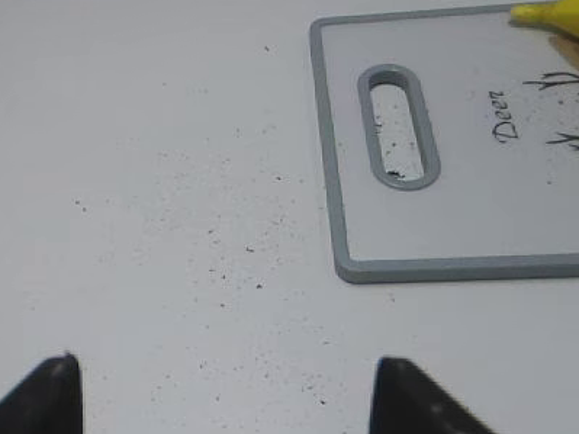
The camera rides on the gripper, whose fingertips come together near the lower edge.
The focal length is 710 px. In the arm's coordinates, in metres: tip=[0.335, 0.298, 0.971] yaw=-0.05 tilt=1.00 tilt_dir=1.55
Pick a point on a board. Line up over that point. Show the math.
Board: at (346, 206)
Spot straight below the gripper: below the picture
Error right in the picture: about 0.066 m
Error up in the picture: about 0.215 m
Picture right, in the arm's axes = (cos(yaw), sin(yaw)) = (cos(-0.05), sin(-0.05)) = (0.999, -0.050)
Picture up, in the arm's axes = (-sin(yaw), cos(yaw)) = (0.050, 0.999)
Move = error right * picture right + error up * picture up = 0.066 * (0.999, -0.050) + 0.215 * (0.050, 0.999) = (0.077, 0.211) m
Target = tip + move = (0.335, 0.298) + (0.077, 0.211) = (0.412, 0.509) m
Distance to move = sqrt(0.077^2 + 0.211^2) = 0.225 m
Lined up before moving (within 0.02 m)? 0.225 >= 0.02, so no
